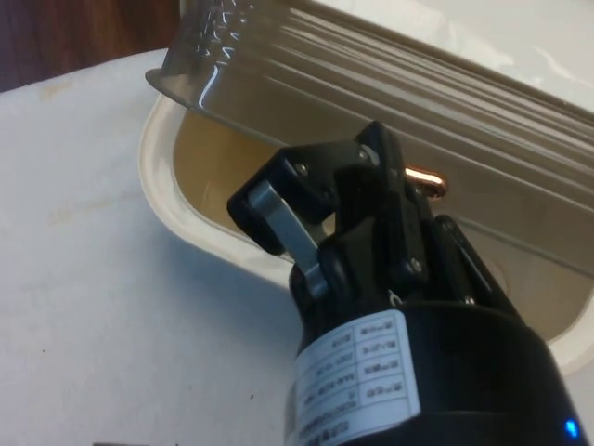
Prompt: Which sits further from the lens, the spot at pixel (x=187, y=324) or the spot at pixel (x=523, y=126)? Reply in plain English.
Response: The spot at pixel (x=187, y=324), I'd say.

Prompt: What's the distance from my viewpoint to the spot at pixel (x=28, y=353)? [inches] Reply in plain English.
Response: 19.5 inches.

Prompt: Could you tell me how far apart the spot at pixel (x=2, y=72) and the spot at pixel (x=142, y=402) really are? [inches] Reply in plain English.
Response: Around 14.0 inches, point to point.

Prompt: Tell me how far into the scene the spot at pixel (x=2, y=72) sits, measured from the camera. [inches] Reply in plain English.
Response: Around 22.3 inches.

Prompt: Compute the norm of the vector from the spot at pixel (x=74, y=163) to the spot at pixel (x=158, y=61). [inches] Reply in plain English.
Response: It's about 4.9 inches.

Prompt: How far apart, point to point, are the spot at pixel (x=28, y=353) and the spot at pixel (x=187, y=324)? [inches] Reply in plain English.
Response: Approximately 5.5 inches.

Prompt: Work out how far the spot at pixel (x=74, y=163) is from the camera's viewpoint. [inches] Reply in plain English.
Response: Maybe 20.8 inches.

